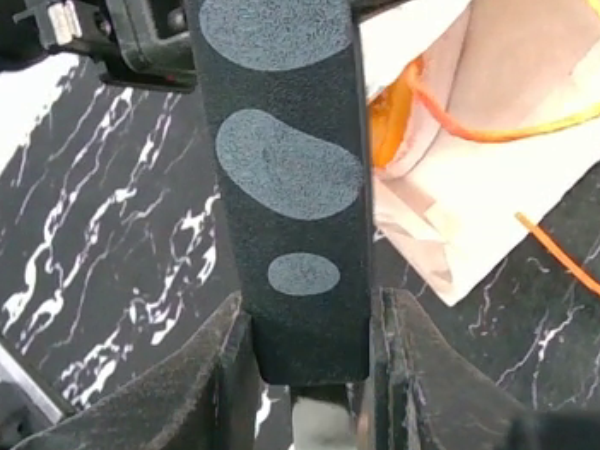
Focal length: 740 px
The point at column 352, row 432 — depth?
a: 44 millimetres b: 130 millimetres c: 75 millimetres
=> b
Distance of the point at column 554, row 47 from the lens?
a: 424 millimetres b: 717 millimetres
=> a
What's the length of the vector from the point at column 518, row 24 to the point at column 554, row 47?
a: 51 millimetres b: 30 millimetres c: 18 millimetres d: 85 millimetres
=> b
